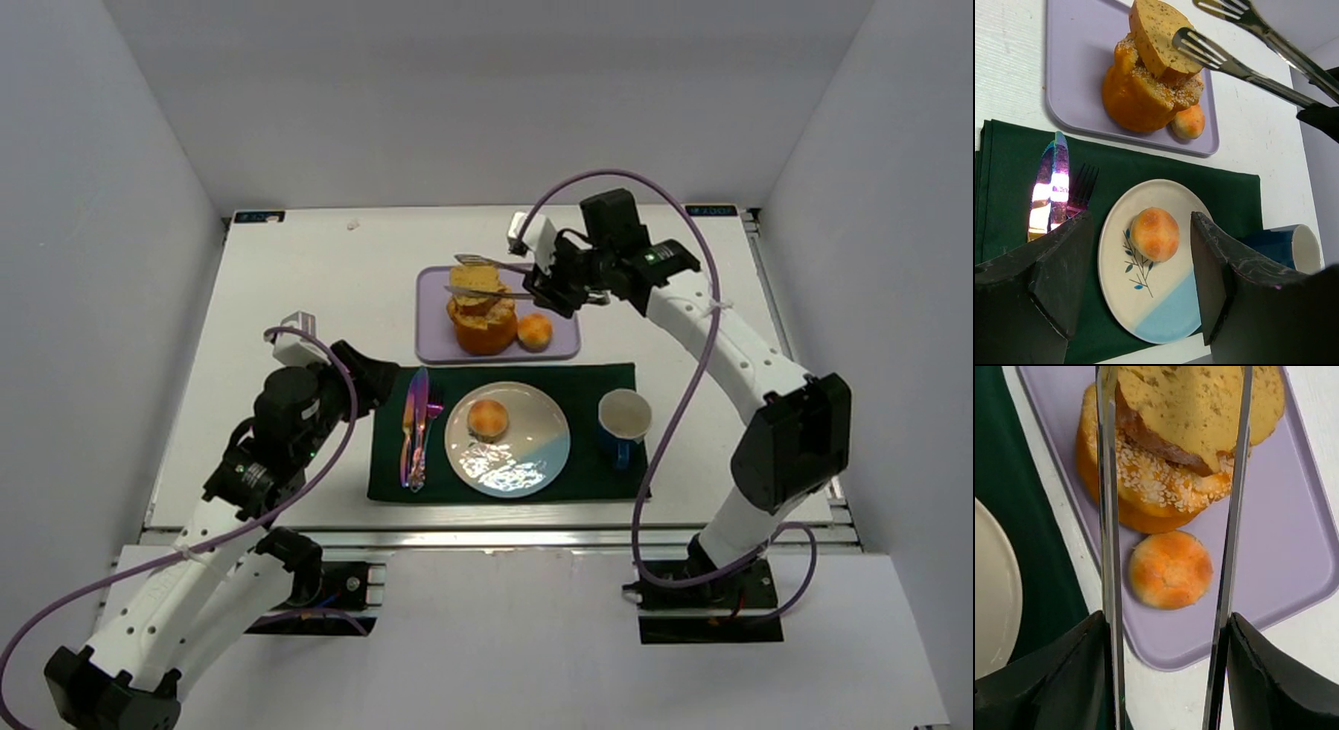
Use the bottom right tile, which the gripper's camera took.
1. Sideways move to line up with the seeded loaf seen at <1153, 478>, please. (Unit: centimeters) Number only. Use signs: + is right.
-1.3
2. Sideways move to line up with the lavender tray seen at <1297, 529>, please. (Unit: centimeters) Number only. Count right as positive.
11.4
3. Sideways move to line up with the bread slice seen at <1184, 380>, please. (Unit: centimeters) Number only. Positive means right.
0.5
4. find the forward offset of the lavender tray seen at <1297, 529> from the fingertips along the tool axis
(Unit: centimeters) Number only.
19.9
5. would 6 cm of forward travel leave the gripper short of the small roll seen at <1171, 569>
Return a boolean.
True
